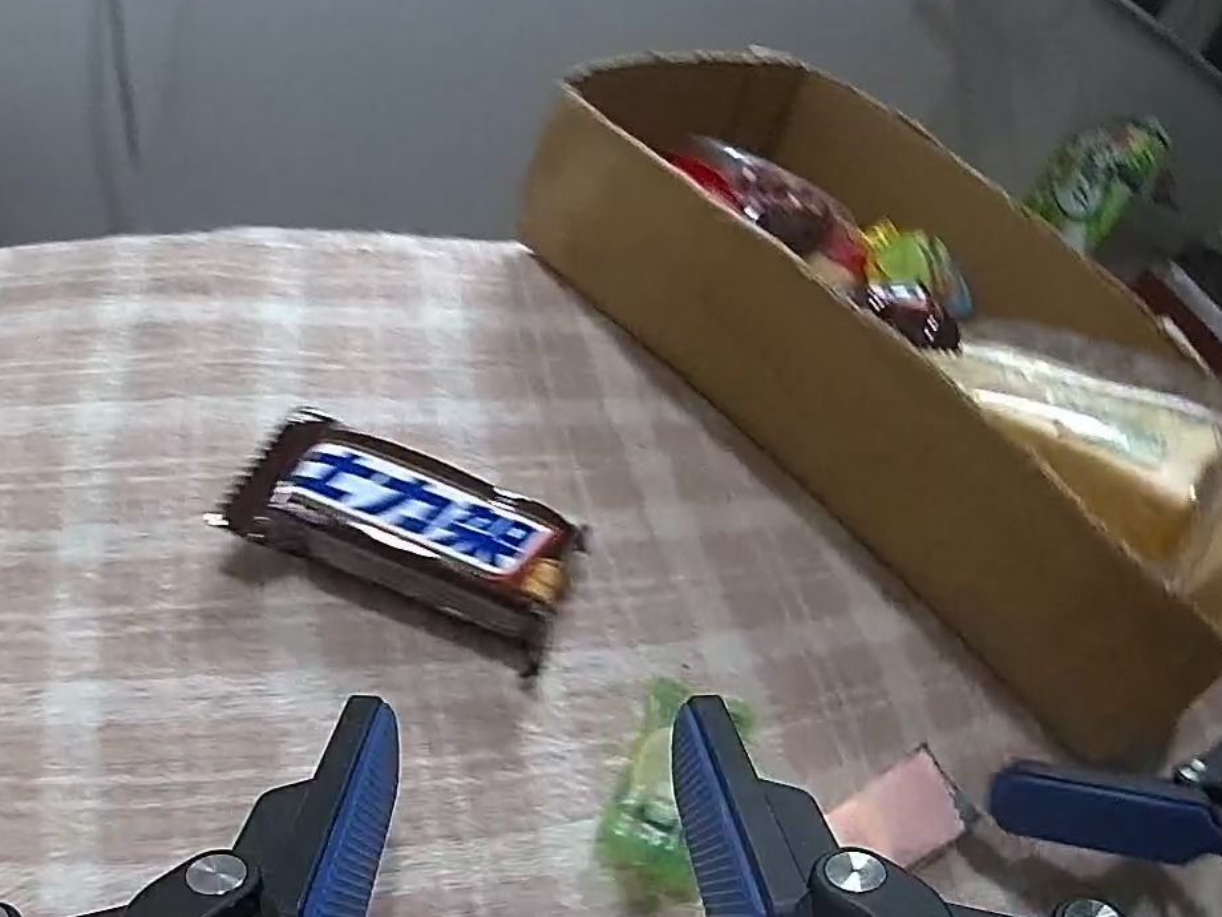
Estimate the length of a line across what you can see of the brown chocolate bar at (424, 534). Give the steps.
Actual size ~ 7.1 cm
Edge pixels: (259, 456), (561, 600)
Size in pixels = sqrt((561 - 259)**2 + (600 - 456)**2) = 335 px
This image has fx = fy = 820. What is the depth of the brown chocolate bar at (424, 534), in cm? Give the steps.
Distance = focal length * actual size / size in pixels = 820 * 7.1 / 335 = 17.4 cm
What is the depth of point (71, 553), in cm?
15.8
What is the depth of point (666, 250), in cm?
21.4
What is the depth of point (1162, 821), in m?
0.123
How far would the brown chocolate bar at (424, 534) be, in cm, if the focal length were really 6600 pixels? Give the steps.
Distance = focal length * actual size / size in pixels = 6600 * 7.1 / 335 = 139.9 cm
